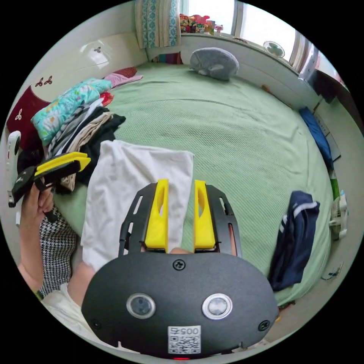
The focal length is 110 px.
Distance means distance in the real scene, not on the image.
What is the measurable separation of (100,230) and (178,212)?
8.70 inches

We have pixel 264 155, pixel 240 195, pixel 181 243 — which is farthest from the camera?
pixel 264 155

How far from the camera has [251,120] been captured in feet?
1.211

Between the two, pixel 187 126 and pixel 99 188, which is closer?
pixel 99 188

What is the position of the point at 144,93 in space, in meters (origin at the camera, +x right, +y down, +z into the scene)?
(-0.212, -0.495, 0.435)

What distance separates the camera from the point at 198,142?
304mm

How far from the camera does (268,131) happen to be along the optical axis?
1.096 feet

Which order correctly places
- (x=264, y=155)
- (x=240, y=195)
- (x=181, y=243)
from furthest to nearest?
(x=264, y=155)
(x=240, y=195)
(x=181, y=243)

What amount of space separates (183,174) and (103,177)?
229 millimetres

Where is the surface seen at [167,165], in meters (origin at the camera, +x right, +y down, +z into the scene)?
(-0.041, -0.046, 0.270)

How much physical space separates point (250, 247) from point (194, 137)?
0.342 meters

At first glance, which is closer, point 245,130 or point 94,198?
point 94,198

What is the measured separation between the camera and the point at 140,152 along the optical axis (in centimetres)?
27.5

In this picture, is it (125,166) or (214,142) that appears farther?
(214,142)

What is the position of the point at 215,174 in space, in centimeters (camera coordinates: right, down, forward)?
(8.2, -2.2, 26.2)

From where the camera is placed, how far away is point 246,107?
421mm

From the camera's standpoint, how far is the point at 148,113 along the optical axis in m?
0.355

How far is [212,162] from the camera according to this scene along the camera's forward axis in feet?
0.908

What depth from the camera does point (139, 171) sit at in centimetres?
26.3

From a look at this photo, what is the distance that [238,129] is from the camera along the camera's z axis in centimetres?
32.5

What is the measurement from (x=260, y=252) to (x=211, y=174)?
0.802 feet

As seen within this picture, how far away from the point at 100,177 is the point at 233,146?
411 mm

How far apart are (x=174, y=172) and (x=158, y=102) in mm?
365
